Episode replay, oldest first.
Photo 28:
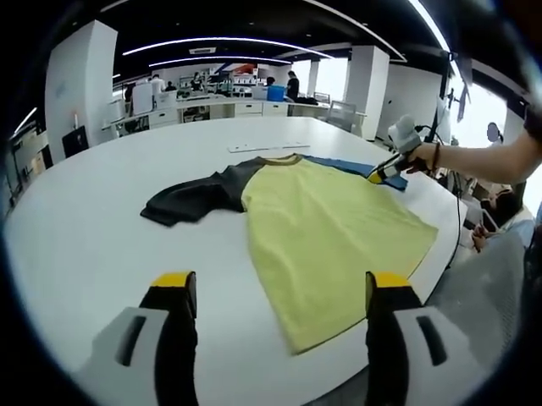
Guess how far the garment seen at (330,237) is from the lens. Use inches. 10.3 inches
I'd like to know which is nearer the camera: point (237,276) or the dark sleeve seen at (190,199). point (237,276)
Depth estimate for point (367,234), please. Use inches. 10.7 inches
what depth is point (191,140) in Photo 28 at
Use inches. 23.7 inches
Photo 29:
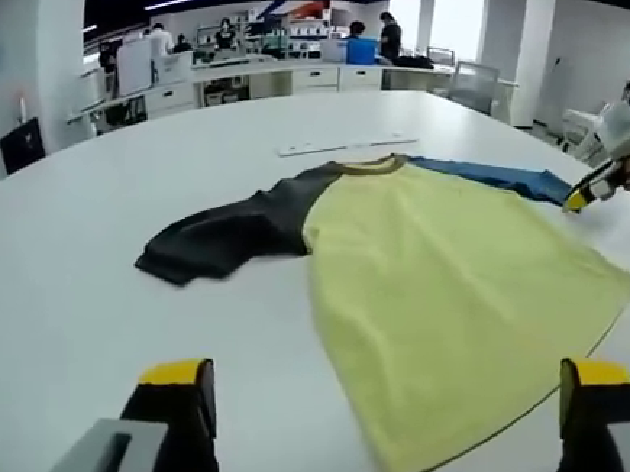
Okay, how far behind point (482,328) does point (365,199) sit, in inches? 6.9 inches
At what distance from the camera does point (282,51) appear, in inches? 189.2 inches
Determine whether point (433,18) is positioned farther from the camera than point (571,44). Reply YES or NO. YES
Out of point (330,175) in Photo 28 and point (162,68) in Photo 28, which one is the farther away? point (162,68) in Photo 28
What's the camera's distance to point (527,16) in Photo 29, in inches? 100.4 inches
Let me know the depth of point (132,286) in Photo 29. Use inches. 11.2 inches
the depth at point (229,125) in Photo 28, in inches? 32.1 inches
